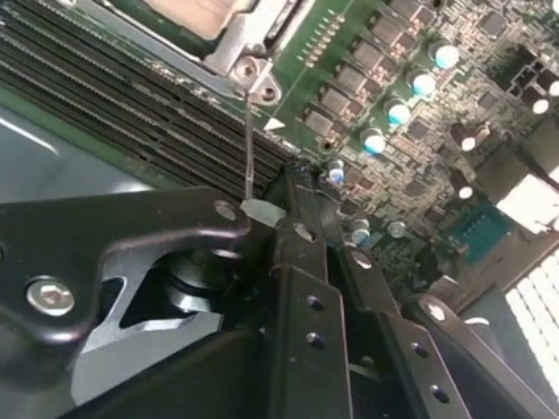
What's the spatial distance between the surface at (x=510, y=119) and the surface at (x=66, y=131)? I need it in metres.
roughly 0.179 m
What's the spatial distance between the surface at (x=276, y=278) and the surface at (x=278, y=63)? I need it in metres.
roughly 0.123 m
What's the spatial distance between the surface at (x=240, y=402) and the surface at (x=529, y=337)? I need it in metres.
roughly 0.151 m
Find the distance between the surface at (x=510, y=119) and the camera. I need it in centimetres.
I'd estimate 20.9 cm.
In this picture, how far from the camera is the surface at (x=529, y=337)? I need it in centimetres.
That's 18.8 cm.
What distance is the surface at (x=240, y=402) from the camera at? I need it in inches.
Maybe 2.9 in.
